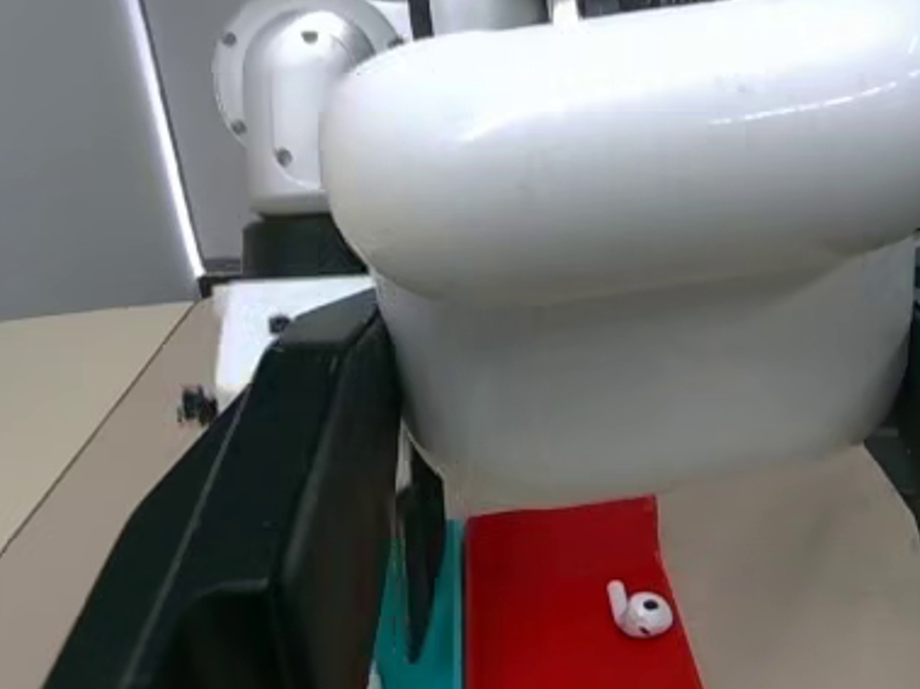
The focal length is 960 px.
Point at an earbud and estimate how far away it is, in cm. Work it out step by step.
Pixel: (644, 617)
Endpoints: (609, 603), (671, 624)
Apparent size = √((671 - 609)² + (624 - 603)²) = 65 px
True size ≈ 2.2 cm
Distance from the camera = focal length · true size / apparent size = 960 · 2.2 / 65 = 32.5 cm
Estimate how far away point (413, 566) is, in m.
0.307
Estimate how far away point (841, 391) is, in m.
0.089
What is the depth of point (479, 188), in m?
0.071
